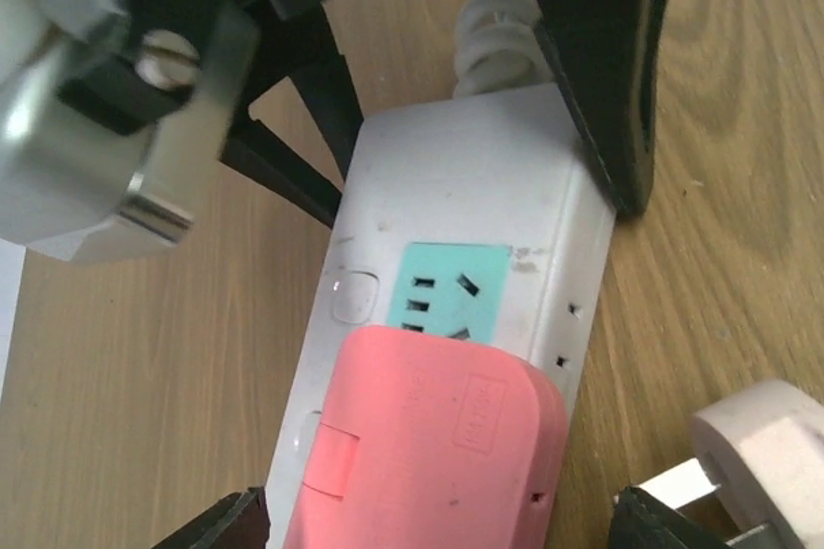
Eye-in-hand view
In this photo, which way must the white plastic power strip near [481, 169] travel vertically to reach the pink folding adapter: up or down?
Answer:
down
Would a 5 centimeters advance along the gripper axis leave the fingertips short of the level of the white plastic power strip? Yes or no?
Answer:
Yes
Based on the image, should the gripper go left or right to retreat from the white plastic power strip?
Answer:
left
